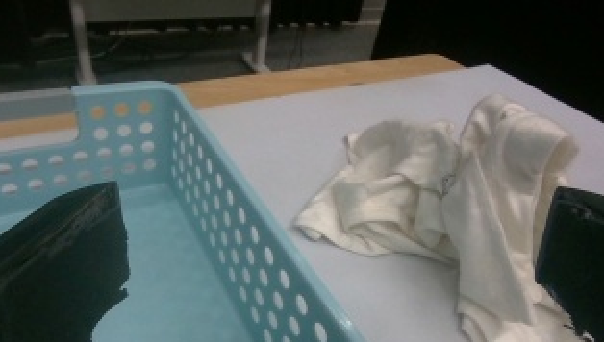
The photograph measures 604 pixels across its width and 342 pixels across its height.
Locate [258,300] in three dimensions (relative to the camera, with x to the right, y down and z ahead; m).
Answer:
(-0.023, 0.068, 0.216)

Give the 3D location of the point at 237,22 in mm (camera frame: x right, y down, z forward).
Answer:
(-354, -815, 2305)

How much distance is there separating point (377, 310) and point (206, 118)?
0.254 m

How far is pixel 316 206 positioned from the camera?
32.8cm

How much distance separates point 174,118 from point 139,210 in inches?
2.84

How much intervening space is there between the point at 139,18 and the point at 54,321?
2.056m

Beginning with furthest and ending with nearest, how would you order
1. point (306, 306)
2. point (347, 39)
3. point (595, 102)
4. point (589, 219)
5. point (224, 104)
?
point (347, 39), point (595, 102), point (224, 104), point (306, 306), point (589, 219)

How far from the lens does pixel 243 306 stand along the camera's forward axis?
234 millimetres

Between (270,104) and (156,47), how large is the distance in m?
1.774

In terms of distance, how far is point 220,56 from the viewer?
2048mm

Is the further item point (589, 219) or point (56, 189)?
point (56, 189)

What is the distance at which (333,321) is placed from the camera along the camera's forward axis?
159 millimetres

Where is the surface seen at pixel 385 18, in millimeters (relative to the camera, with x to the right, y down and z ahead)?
(317, -580, 1612)

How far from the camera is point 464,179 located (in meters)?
0.263

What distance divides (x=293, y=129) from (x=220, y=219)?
20.2 centimetres

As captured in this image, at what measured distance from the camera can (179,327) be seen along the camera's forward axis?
23.3 centimetres

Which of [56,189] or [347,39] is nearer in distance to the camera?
[56,189]

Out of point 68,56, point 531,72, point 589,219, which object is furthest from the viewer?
point 68,56

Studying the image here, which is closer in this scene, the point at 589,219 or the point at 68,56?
the point at 589,219

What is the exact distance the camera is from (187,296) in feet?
0.816

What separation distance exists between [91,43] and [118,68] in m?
0.215

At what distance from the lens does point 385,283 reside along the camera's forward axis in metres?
0.286

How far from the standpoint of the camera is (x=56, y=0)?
1.765 metres
